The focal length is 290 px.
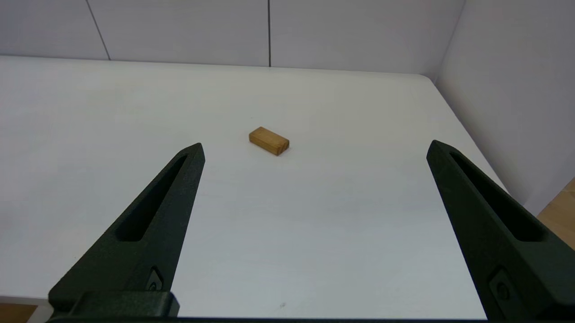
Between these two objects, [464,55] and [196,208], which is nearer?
[196,208]

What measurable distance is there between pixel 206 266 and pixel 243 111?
1.027 ft

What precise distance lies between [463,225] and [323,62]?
2.010 feet

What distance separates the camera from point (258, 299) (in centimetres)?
27.6

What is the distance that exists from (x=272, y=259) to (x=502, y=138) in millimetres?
429

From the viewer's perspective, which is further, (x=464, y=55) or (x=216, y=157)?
(x=464, y=55)

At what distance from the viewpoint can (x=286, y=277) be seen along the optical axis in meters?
0.295

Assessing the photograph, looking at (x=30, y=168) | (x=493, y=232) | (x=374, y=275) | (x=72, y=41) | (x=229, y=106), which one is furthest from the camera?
(x=72, y=41)

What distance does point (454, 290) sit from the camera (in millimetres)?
283

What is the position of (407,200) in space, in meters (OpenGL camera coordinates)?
(0.194, -0.038, -0.378)

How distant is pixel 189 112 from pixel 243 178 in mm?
201

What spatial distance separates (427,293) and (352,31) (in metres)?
0.523

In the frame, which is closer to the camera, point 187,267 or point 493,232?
point 493,232

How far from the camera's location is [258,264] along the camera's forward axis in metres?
0.304

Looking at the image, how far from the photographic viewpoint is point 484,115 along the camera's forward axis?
48.6 centimetres

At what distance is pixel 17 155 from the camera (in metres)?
0.425

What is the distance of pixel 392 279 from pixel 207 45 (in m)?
0.582

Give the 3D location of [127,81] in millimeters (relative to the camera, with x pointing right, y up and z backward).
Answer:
(-292, 195, -616)

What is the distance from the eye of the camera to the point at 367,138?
1.576 ft

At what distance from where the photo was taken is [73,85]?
0.603 m

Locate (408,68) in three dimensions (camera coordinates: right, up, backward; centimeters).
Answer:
(33.4, 23.4, -64.0)

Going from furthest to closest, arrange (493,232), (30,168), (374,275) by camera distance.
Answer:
(30,168) → (374,275) → (493,232)

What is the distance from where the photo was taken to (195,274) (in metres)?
0.294
